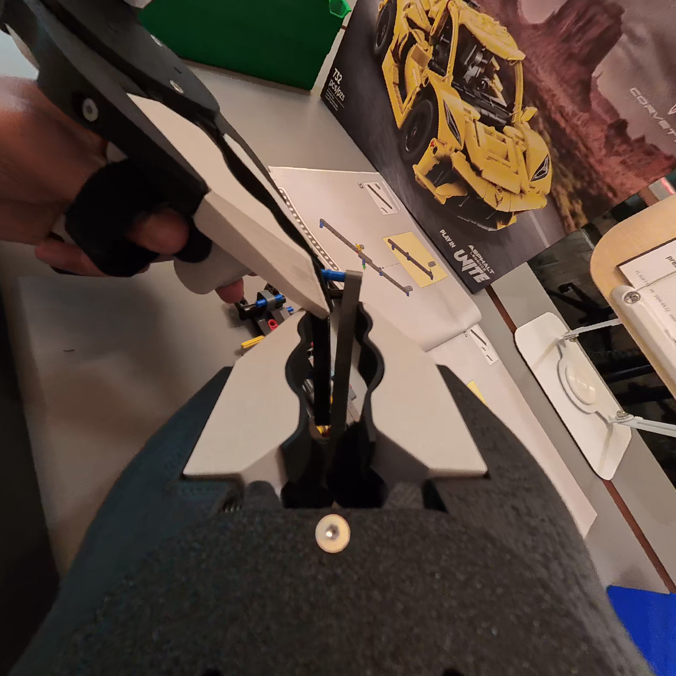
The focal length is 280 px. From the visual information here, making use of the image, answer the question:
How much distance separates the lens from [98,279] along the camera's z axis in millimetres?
204

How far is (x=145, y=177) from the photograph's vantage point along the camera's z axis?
0.104 meters

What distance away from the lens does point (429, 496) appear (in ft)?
0.208

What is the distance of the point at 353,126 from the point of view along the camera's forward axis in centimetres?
42.1

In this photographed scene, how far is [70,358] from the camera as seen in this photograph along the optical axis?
17.9 centimetres

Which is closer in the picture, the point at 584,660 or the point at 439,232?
the point at 584,660

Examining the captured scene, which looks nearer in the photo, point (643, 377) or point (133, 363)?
point (133, 363)

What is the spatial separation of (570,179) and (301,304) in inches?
13.28

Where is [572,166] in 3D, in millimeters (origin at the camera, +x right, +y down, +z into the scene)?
(236, -172, 285)

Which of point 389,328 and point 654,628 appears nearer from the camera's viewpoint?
point 389,328

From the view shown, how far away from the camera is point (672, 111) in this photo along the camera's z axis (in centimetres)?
23.3

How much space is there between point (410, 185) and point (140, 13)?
0.340 metres

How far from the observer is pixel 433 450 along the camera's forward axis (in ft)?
0.221

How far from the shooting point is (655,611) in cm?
26.0

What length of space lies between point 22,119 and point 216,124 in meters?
0.070

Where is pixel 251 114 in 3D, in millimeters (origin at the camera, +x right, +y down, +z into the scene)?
(-108, -277, 352)

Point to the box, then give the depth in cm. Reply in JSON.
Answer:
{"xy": [475, 109], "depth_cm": 31.6}
